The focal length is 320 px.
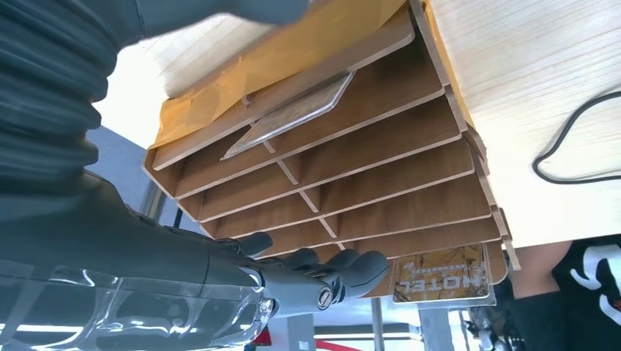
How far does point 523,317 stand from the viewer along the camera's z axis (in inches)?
27.18

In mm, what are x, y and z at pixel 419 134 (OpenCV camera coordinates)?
(55, -23, 157)

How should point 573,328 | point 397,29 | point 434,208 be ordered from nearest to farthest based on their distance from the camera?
point 397,29
point 434,208
point 573,328

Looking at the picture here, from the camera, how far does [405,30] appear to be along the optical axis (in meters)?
0.128

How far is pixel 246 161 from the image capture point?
0.191 meters

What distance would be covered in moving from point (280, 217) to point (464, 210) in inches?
4.48

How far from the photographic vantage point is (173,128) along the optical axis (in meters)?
0.215

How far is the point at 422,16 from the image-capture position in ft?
0.416

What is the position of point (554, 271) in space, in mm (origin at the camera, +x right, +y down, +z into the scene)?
(532, 200, 676)

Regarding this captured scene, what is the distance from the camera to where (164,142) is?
21.1cm

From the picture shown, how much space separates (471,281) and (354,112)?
0.355ft

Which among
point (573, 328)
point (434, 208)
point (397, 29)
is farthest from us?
point (573, 328)

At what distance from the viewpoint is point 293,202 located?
0.214m

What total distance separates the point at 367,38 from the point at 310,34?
1.58 inches

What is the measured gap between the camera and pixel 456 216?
17.3 centimetres

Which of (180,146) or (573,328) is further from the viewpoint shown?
(573,328)

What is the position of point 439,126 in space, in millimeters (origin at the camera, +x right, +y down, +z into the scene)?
(63, -26, 152)

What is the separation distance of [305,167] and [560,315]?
0.764 meters

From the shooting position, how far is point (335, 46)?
152 mm

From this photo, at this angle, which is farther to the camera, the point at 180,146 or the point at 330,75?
the point at 180,146

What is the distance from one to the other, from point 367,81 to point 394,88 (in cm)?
1.7

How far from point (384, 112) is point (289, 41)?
0.073m
